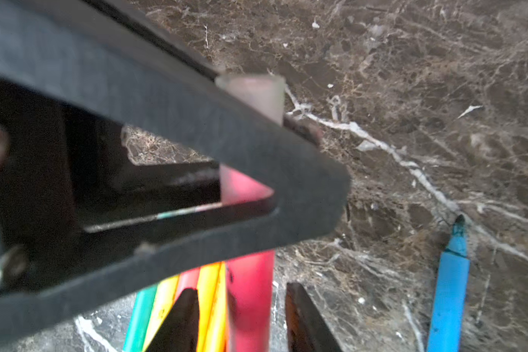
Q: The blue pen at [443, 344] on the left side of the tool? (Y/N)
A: N
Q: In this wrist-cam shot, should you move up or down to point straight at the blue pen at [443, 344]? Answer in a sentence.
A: To line up on the blue pen at [443, 344], the camera view shows the gripper should go down.
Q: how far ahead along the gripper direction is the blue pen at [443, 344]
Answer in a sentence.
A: Along the tool axis, the blue pen at [443, 344] sits beyond the tool tip by 0.030 meters.
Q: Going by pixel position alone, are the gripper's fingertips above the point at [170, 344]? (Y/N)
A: Y.
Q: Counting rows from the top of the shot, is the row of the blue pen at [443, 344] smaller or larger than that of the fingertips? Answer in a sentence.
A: The row number is larger for the blue pen at [443, 344].
